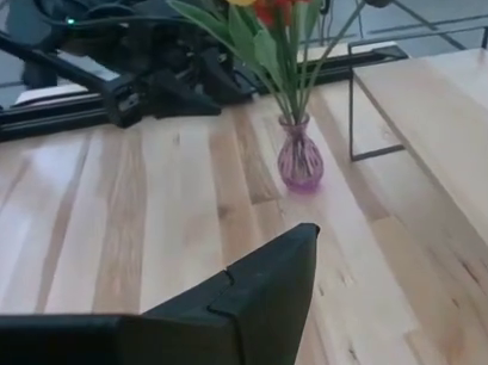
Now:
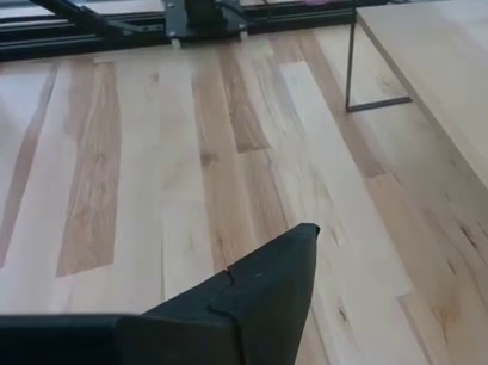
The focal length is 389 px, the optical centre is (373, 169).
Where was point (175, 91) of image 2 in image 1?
[195, 151]
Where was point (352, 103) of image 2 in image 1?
[356, 152]
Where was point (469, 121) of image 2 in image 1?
[456, 163]
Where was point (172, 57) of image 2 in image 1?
[191, 120]
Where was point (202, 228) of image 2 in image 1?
hidden
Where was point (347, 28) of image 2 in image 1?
[347, 83]
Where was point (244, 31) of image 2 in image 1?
[255, 93]
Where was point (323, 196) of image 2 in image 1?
[331, 240]
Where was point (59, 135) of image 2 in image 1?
[91, 197]
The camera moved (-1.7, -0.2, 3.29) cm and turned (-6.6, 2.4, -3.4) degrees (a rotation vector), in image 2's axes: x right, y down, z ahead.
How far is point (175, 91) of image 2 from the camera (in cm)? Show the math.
In image 1: (195, 151)
Lens distortion: small
Without the rotation = (195, 151) rotated by (6.6, -2.4, 3.4) degrees = (175, 93)
Parallax in y = 93 - 91 = 2 px, too small to triangulate
Estimated depth ~ 54.5 cm
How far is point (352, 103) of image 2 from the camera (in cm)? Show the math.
In image 1: (356, 152)
Lens distortion: small
Without the rotation = (356, 152) rotated by (6.6, -2.4, 3.4) degrees = (342, 105)
Parallax in x = 342 - 352 = -10 px
Pixels from centre = 342 - 373 = -31 px
Depth = (focal length * move right - pixels from centre * move ahead) / parallax = (389 * (-1.7) - (-31) * 3.29) / (-10) = (-661.3 - (-101.99)) / (-10) = -559.31 / (-10) = 55.9 cm
